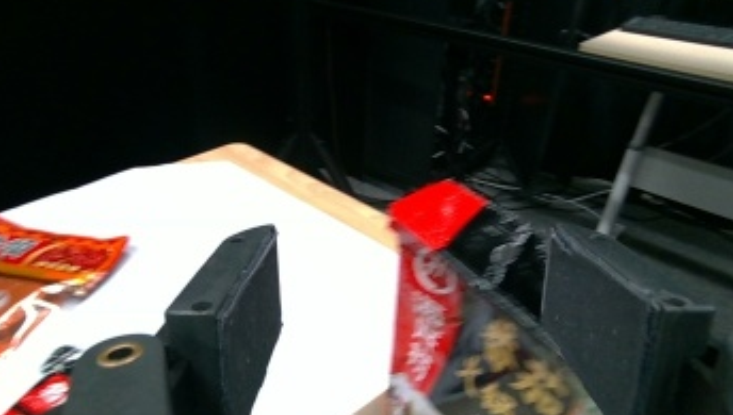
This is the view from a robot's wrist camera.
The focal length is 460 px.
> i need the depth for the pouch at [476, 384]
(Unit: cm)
about 21 centimetres
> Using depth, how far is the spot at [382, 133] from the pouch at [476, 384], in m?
about 1.63 metres
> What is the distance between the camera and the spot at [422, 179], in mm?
about 1841 millimetres
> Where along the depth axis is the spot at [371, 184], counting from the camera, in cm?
about 191 centimetres
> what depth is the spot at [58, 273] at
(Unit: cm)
about 45 centimetres
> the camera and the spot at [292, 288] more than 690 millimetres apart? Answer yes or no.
no
